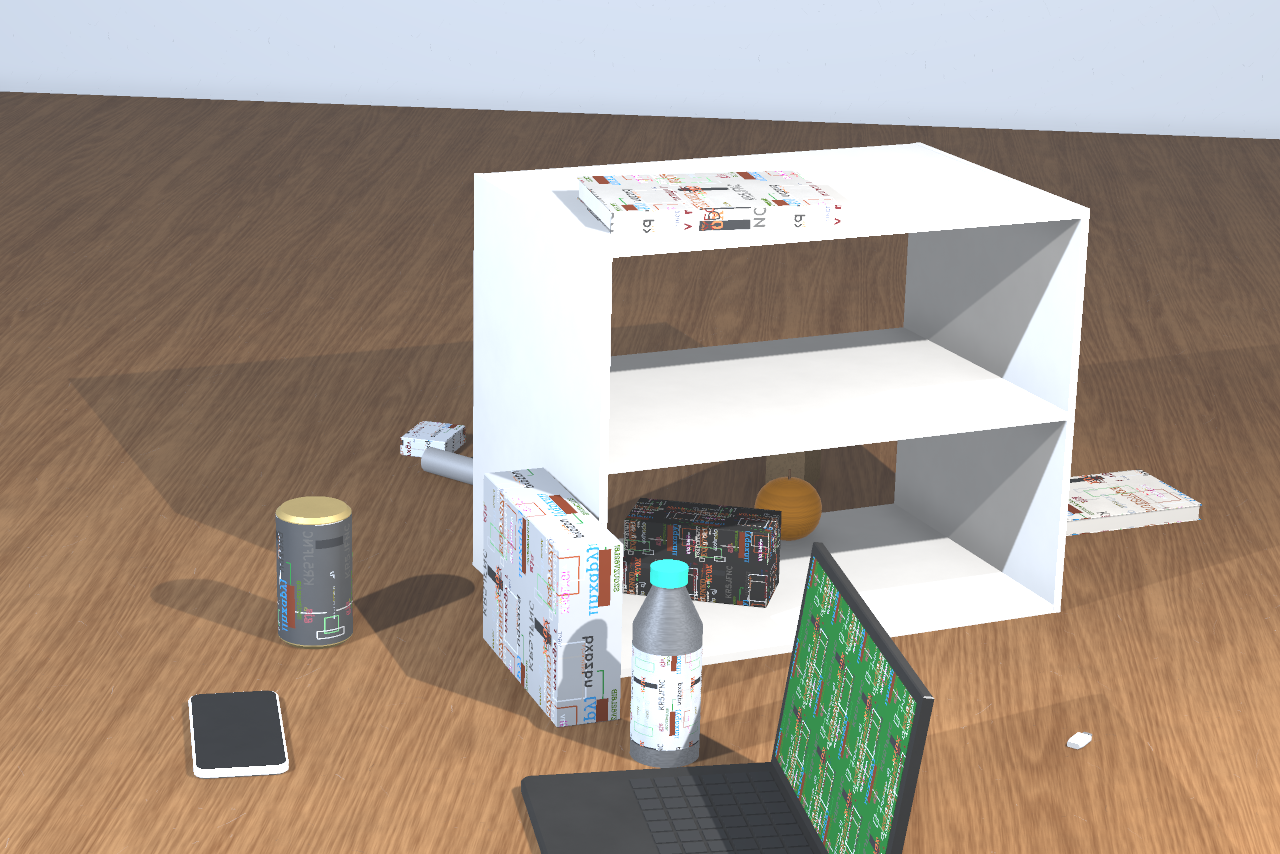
### Say which is more distant from the camera: the can at column 314, row 572 or the box at column 432, row 438.
the box

### What's the distance to the book at column 1124, row 502 from the camera position in m?
about 2.73 meters

### For this photo, is the phone at column 237, row 735 or the spot at pixel column 997, row 249 closer to the camera?
the phone at column 237, row 735

### Give the depth of the spot at pixel column 727, row 595 relative to the camera. In m, please.
about 2.46 meters

### How far apart, point to point, are the spot at pixel column 510, row 299 and the book at column 1124, row 502 in m?
about 0.72 meters

### depth from camera for the spot at pixel column 510, row 299
In m, please.
about 2.40 meters

### Give an estimate of the distance between the spot at pixel column 501, row 441 and the can at column 314, row 572. In m, please.
about 0.23 meters

